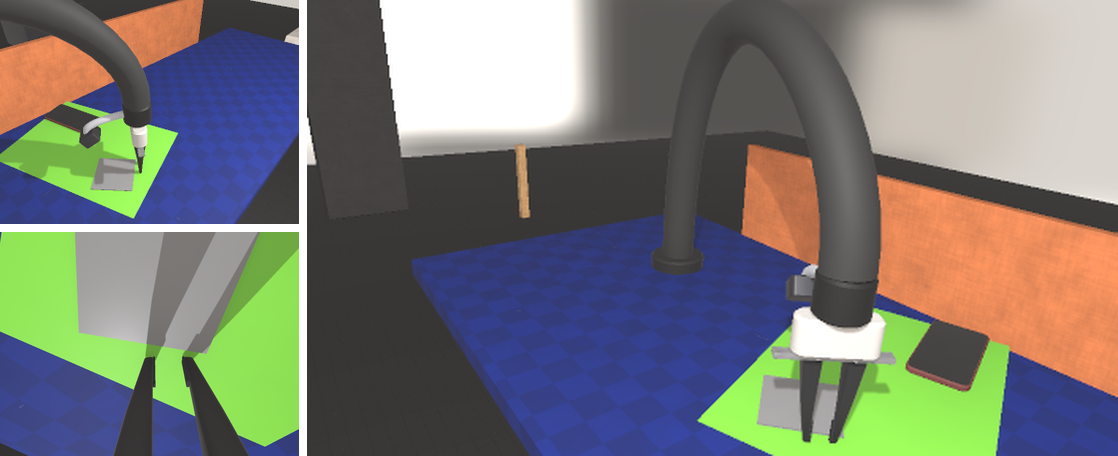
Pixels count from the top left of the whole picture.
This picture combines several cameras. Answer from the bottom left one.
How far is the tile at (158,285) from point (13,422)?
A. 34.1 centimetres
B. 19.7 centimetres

B. 19.7 centimetres

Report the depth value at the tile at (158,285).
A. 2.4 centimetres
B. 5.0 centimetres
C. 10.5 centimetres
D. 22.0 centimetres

C. 10.5 centimetres

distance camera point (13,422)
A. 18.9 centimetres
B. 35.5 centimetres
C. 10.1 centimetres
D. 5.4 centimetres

A. 18.9 centimetres

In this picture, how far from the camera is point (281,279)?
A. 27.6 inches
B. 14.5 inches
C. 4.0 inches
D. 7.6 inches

C. 4.0 inches

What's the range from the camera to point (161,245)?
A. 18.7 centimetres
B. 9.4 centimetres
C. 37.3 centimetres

B. 9.4 centimetres

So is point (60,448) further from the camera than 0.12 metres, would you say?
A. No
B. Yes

B. Yes

